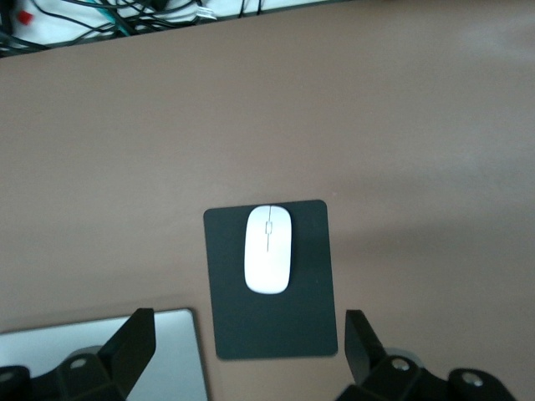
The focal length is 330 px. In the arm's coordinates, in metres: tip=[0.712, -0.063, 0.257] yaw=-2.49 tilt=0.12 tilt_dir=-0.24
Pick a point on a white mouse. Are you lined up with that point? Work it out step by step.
White mouse: at (268, 234)
Where the gripper would land: (276, 255)
Offset right in the image: about -0.009 m
Offset up in the image: about 0.027 m
Image right, in the arm's axes = (cos(yaw), sin(yaw)) = (cos(-2.49), sin(-2.49)) = (-0.795, -0.606)
Image up, in the arm's axes = (-sin(yaw), cos(yaw)) = (0.606, -0.795)
Move = offset right * image right + offset up * image up = -0.009 * (-0.795, -0.606) + 0.027 * (0.606, -0.795) = (0.024, -0.016) m
Target = tip + move = (0.712, -0.063) + (0.024, -0.016) = (0.736, -0.079) m
Distance to move = sqrt(0.024^2 + (-0.016)^2) = 0.029 m
Lined up (within 0.02 m)? 0.029 >= 0.02, so no
